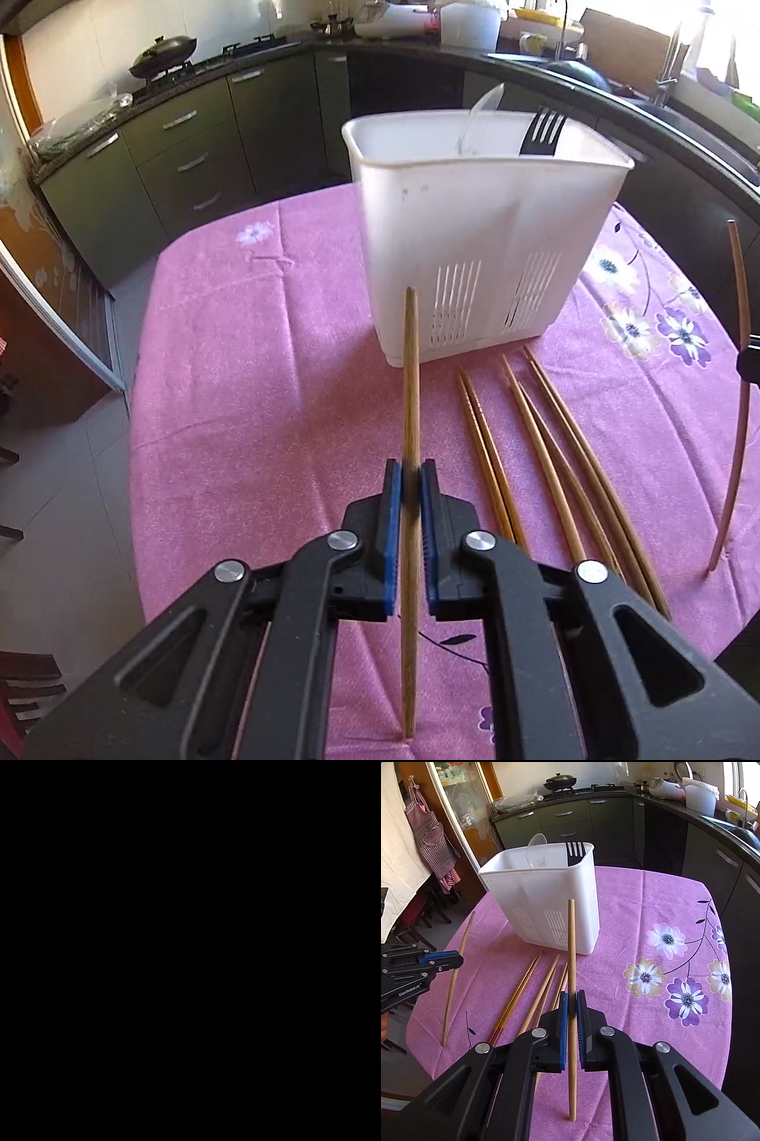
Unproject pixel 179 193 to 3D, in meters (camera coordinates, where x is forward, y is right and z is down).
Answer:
(1.259, -0.902, -0.814)

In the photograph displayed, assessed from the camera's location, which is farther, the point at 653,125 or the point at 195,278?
the point at 653,125

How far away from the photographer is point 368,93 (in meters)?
1.03

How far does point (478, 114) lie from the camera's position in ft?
0.49

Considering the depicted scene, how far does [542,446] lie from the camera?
0.707 ft

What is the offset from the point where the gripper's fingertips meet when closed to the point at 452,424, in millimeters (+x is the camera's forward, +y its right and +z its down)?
(102, 38, -7)

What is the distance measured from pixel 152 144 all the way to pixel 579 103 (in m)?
1.47

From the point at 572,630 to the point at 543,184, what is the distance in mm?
166

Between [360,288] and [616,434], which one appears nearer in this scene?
[616,434]

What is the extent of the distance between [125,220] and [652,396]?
1.77 meters

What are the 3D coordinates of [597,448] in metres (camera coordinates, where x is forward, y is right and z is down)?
(0.215, 0.151, 0.048)

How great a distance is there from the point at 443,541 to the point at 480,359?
0.19 m

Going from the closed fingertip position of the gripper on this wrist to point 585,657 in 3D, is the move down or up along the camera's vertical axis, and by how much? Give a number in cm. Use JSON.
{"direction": "down", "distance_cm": 1.9}

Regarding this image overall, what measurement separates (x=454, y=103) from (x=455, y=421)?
99.1cm

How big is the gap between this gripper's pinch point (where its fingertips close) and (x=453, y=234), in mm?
108

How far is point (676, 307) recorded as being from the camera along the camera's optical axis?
0.904 ft

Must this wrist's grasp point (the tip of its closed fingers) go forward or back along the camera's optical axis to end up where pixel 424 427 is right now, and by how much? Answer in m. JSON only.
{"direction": "forward", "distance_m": 0.102}

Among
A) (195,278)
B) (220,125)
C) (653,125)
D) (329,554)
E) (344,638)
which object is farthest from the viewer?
(220,125)

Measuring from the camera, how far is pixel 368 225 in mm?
152

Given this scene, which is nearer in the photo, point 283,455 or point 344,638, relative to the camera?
point 344,638

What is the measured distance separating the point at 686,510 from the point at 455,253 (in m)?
0.25

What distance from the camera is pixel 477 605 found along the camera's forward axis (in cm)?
6.4

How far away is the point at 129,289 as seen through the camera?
140.1 cm

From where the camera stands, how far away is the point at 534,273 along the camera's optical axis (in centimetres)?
19.0

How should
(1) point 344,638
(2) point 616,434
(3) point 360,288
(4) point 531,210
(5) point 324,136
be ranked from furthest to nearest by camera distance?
(5) point 324,136
(3) point 360,288
(2) point 616,434
(1) point 344,638
(4) point 531,210

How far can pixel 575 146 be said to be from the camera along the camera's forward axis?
0.528ft

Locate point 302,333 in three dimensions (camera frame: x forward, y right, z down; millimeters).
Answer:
(277, -61, -36)
